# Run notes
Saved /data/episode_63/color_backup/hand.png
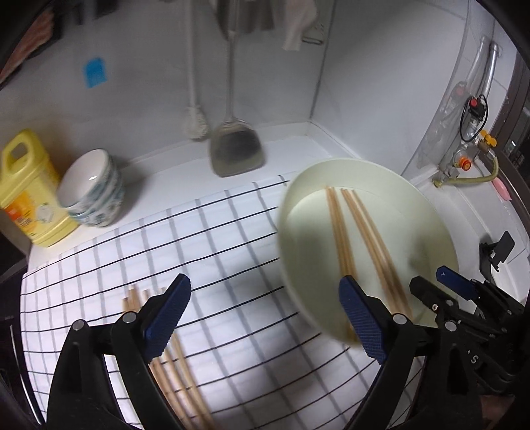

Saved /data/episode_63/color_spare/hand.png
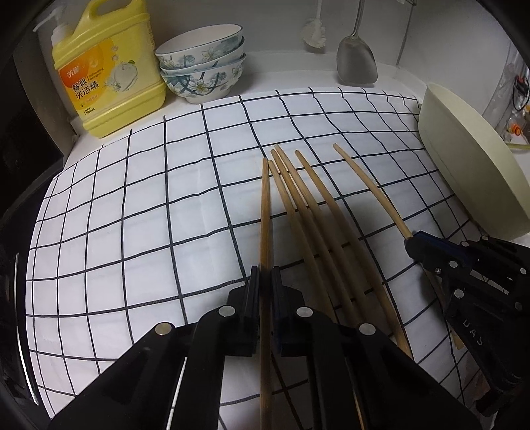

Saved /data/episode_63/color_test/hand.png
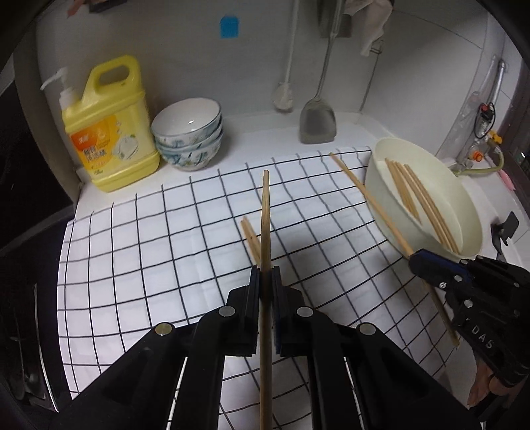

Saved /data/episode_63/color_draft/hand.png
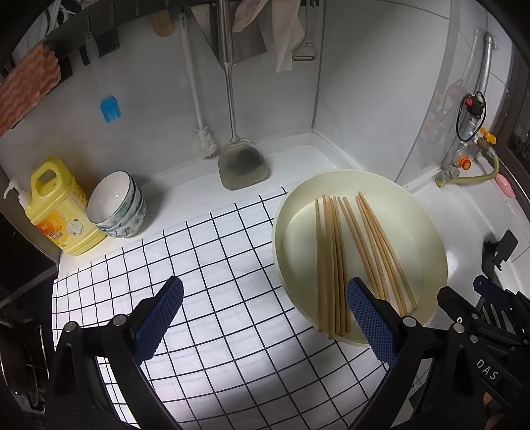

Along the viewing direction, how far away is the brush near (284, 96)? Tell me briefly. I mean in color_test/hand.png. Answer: About 14.6 inches.
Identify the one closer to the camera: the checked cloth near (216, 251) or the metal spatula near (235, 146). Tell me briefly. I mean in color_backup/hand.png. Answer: Going with the checked cloth.
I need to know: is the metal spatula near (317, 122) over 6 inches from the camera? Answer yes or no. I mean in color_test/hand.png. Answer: yes
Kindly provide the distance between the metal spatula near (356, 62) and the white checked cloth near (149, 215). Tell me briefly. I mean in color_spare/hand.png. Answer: Around 14.8 inches, point to point.
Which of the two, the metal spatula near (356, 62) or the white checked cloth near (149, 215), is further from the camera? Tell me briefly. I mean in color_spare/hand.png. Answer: The metal spatula, by depth.
